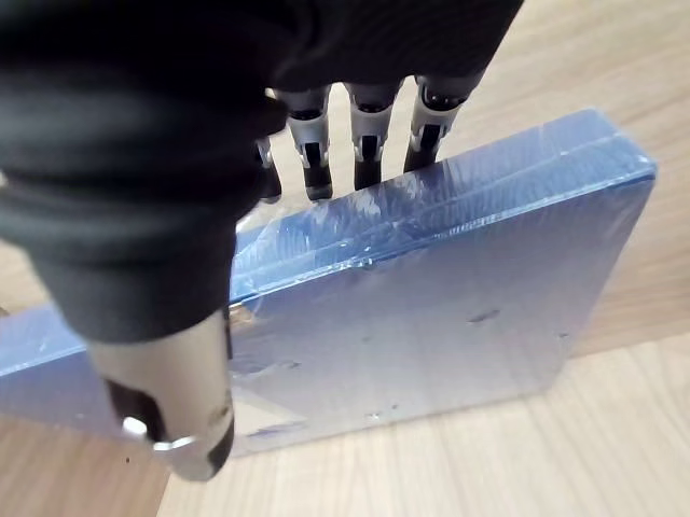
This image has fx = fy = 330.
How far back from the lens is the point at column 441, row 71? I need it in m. approx. 0.062 m
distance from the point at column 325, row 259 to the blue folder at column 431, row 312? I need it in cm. approx. 5.0 cm
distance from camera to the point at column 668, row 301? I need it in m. approx. 0.239 m
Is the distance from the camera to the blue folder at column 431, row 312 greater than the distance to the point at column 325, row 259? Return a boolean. true
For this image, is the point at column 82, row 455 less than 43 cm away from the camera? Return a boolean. true
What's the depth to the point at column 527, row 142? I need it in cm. approx. 10.5 cm
